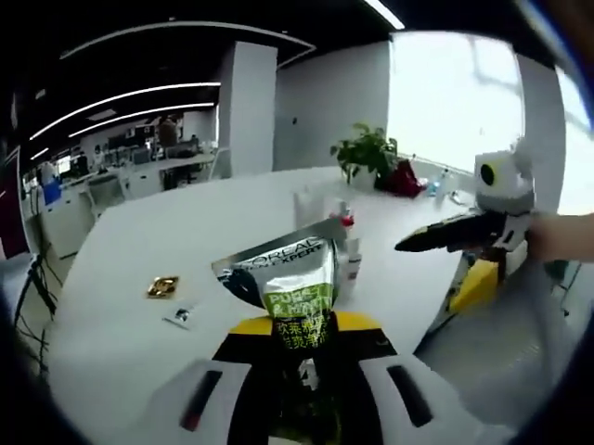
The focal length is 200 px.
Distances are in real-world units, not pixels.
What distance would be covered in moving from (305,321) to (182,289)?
328mm

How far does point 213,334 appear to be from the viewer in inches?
9.40

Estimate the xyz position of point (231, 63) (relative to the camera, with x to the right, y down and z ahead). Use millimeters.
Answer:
(-1038, -2369, 2075)

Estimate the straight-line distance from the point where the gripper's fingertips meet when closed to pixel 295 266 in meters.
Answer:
0.022

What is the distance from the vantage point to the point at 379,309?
298 millimetres

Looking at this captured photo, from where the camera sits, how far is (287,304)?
0.325 ft

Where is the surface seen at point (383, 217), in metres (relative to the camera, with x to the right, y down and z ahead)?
(0.298, -0.018, 0.667)

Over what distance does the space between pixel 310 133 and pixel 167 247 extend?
3106mm

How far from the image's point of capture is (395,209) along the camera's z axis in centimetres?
74.8

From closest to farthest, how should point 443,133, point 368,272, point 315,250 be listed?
point 315,250 < point 368,272 < point 443,133

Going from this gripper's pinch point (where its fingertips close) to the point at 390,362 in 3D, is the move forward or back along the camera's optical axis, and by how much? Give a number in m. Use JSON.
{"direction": "back", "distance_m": 0.073}

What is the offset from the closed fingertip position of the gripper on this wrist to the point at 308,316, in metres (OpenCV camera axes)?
(0.006, -0.001, -0.030)

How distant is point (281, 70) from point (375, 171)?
11.687 feet

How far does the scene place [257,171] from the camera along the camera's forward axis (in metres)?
3.047

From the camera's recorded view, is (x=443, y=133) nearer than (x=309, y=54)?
Yes

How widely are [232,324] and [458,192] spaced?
170.6cm

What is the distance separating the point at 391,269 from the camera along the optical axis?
0.399 meters

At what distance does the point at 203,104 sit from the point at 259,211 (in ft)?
16.442

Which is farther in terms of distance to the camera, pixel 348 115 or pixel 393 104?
pixel 348 115

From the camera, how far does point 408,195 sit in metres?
0.934

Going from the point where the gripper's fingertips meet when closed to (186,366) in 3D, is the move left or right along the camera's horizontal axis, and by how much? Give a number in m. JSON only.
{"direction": "left", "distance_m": 0.154}

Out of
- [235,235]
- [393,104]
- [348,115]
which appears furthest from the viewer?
[348,115]

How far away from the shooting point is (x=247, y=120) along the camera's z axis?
101.61 inches

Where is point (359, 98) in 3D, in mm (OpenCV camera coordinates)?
(811, -1717, 2253)

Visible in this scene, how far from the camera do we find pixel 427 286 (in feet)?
1.114

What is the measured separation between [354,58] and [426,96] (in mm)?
1222

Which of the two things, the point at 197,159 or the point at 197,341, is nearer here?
the point at 197,341
